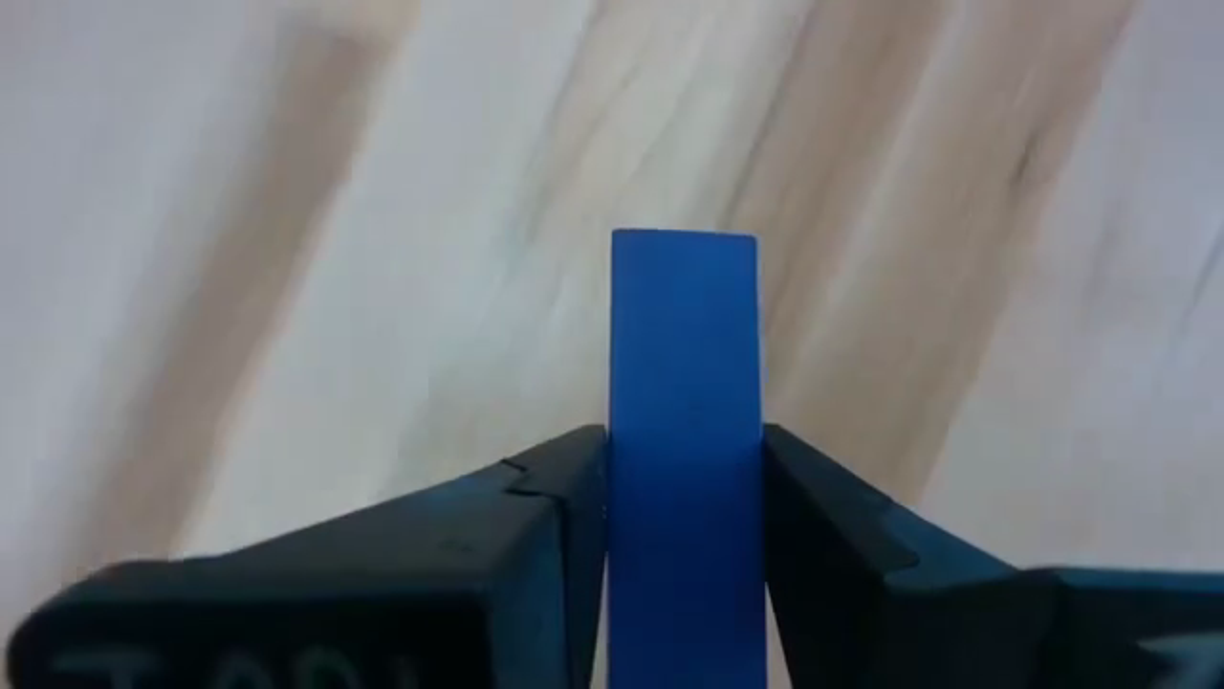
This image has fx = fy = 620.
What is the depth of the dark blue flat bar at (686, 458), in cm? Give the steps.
Actual size ≈ 2.3 cm
Edges: (608, 460), (759, 458)
Size in pixels = √((759 − 608)² + (460 − 458)²) = 151 px
Distance from the camera = focal length × actual size / size in pixels = 620 × 2.3 / 151 = 9.4 cm
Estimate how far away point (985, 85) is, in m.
0.163
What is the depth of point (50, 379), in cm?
16.4
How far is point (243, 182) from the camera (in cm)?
16.5
